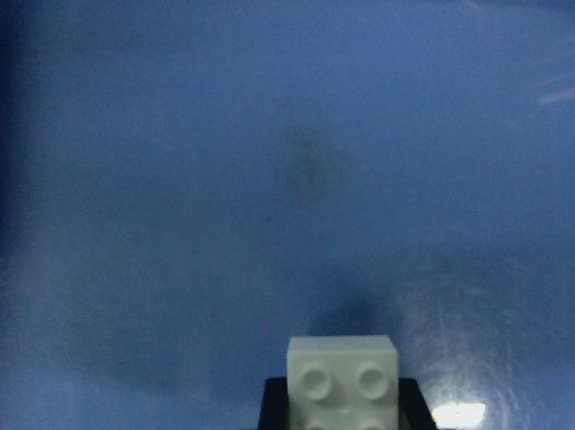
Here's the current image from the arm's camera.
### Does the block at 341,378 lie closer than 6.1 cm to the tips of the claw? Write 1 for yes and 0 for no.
1

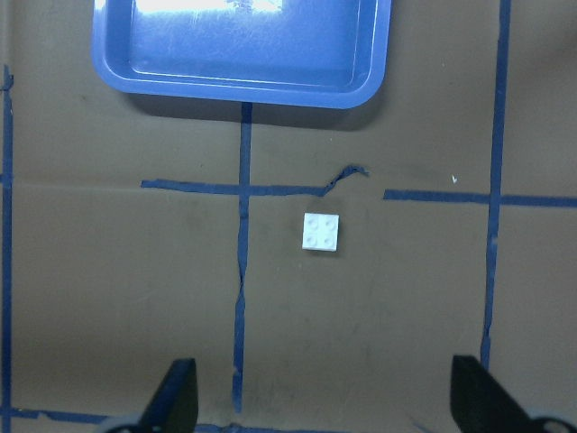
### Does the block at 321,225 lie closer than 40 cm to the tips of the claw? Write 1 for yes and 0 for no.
1

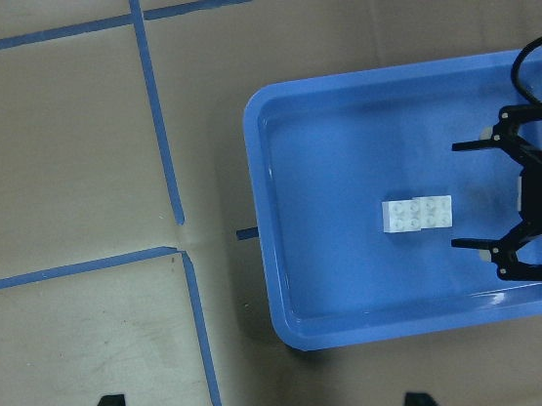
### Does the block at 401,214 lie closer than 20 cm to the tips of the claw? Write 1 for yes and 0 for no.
0

